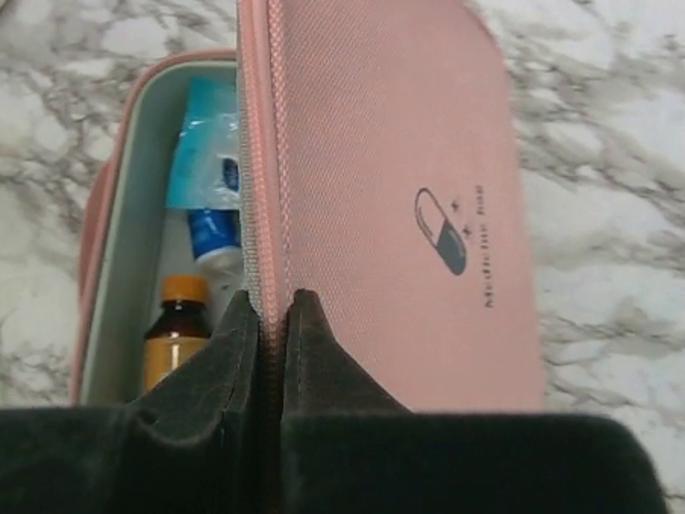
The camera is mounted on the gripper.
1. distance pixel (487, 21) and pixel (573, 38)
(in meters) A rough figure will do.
0.07 meters
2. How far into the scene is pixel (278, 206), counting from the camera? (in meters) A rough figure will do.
0.13 meters
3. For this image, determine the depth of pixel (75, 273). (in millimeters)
412 millimeters
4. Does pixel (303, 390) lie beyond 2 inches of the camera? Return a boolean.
True
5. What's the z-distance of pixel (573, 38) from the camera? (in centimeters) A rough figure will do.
45 centimeters
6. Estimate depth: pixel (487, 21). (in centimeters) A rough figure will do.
46 centimeters
